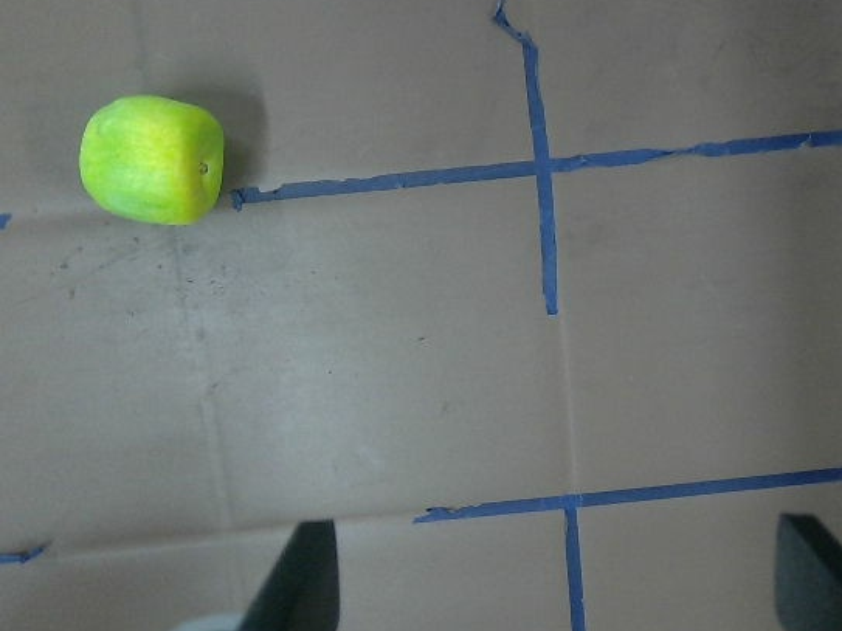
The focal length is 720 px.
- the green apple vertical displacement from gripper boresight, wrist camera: Up by 0.11 meters
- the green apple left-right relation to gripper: Left
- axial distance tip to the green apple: 0.26 meters
